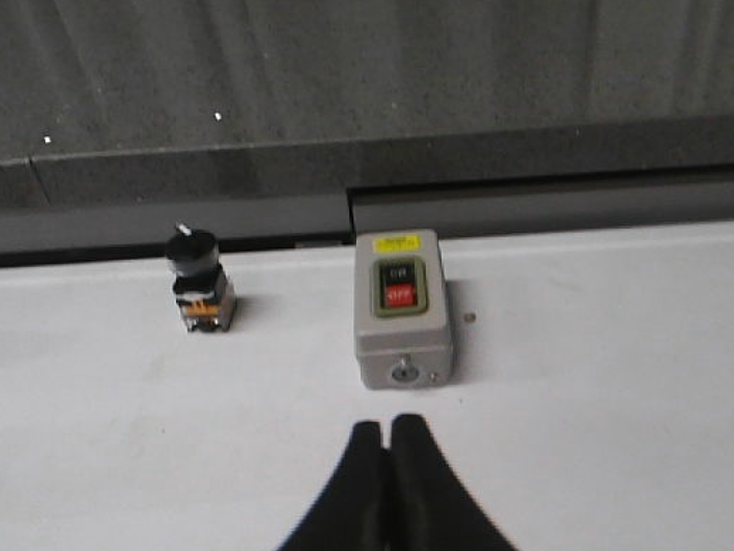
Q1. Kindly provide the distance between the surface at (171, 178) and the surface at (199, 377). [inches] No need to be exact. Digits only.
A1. 6

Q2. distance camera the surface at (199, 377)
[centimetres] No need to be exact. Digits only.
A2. 46

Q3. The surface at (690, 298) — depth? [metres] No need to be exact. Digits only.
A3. 0.47

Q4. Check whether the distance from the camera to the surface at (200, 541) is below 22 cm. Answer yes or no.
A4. No

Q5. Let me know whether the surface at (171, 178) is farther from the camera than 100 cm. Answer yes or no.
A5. No

